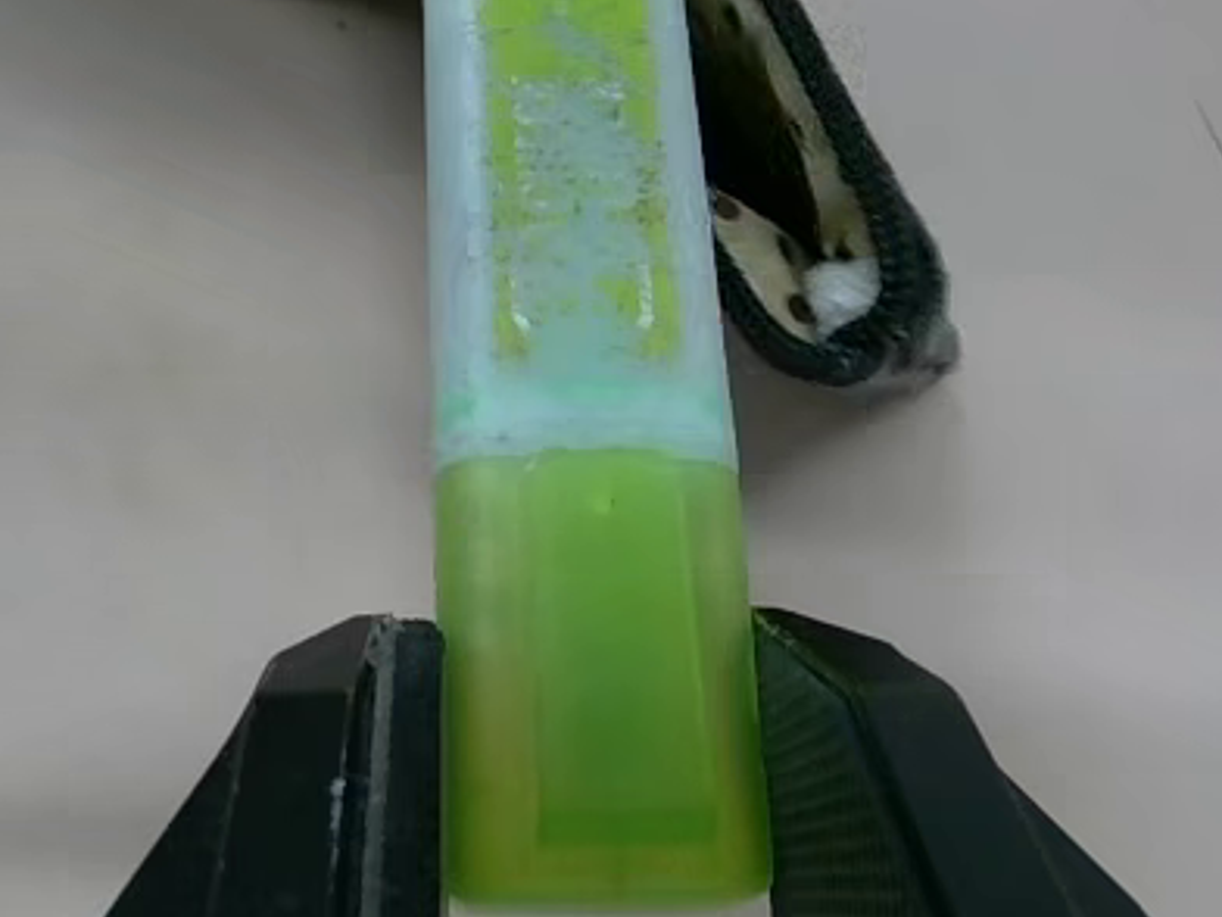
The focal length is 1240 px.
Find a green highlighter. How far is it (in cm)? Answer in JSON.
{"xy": [603, 703], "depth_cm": 8.7}
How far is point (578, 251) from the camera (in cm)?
10.2
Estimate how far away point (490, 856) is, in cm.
8.5
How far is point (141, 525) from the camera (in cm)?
19.4
